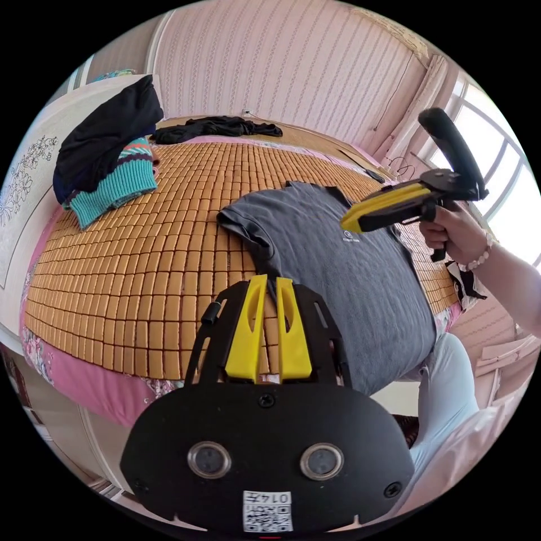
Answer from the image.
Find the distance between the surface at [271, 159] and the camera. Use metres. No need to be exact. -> Its depth is about 0.57 metres.
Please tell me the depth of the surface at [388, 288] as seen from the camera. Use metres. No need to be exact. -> Around 0.35 metres.
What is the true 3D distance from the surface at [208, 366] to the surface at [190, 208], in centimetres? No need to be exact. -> It comes to 38 centimetres.
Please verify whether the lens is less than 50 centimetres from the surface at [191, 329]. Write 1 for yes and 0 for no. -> 1
